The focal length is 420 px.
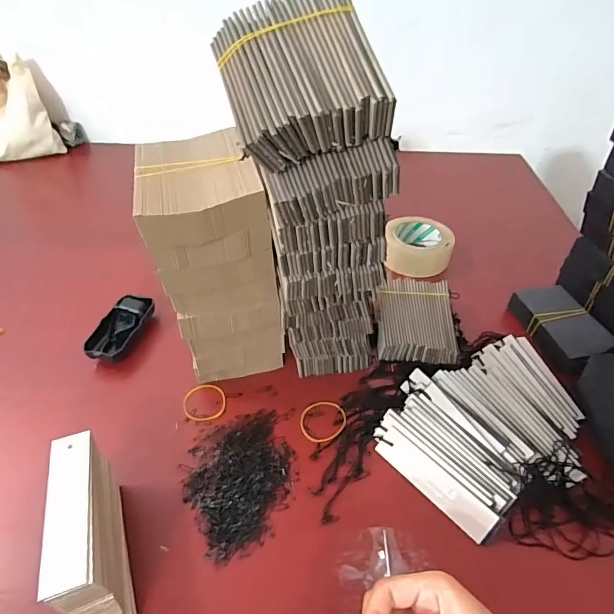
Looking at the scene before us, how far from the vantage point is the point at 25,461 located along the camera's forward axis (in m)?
0.445

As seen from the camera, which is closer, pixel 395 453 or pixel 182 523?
pixel 182 523

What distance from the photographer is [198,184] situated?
1.178ft

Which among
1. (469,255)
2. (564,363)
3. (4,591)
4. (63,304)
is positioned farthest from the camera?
(469,255)

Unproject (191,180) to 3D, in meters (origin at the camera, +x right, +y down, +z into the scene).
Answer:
(-0.101, -0.110, 0.364)

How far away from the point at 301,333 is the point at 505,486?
0.827 ft

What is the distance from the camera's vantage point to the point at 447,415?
0.455 metres

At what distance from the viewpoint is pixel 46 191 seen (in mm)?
1034

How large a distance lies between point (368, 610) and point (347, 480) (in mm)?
153

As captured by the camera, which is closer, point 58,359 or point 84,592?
point 84,592

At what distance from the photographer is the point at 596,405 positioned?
47.4cm

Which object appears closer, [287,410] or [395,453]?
[395,453]

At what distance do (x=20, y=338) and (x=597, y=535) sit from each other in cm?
69.9

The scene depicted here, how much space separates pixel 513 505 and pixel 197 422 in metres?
0.334

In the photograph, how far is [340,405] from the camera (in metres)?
0.492

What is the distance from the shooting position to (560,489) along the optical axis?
410 millimetres

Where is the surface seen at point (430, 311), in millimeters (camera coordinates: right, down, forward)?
(166, 6, 562)

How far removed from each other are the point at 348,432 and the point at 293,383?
0.095 m

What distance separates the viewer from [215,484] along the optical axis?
41.9 centimetres

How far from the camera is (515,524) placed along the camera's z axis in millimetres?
389

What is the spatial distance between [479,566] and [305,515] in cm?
16.1

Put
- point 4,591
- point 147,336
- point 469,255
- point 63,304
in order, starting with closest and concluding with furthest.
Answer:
point 4,591, point 147,336, point 63,304, point 469,255

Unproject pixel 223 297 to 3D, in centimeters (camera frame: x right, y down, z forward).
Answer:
(-8.3, -1.0, 42.0)
